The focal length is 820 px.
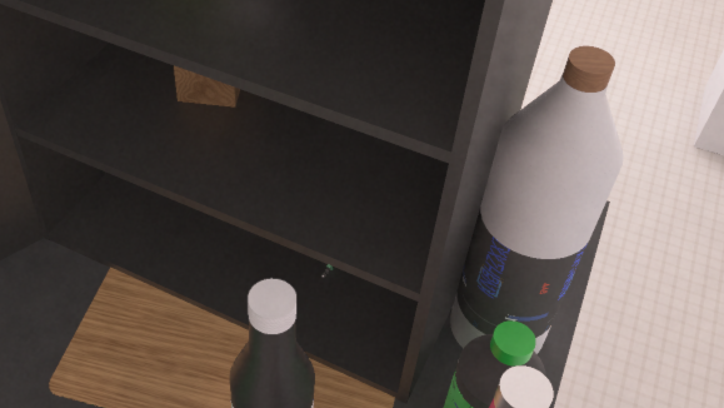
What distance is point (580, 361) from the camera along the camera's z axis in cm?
160.9

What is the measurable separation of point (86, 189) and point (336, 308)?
11.65 inches

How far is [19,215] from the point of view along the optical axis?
2.512ft

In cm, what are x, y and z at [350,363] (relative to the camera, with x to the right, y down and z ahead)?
(-1.1, 14.2, 73.4)

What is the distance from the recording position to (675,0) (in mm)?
2477

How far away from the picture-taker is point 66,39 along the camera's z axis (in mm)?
721

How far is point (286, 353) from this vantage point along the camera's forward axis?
1.730 feet

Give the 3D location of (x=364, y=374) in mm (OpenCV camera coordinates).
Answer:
(2, 150, 727)

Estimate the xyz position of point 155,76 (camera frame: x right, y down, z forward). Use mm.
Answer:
(-193, -119, 755)

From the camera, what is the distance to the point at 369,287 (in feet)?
2.599

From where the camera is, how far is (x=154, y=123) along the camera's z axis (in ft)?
2.337

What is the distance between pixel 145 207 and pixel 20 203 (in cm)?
12.8

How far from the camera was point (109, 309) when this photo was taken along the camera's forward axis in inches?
29.85

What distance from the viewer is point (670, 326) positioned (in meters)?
1.684
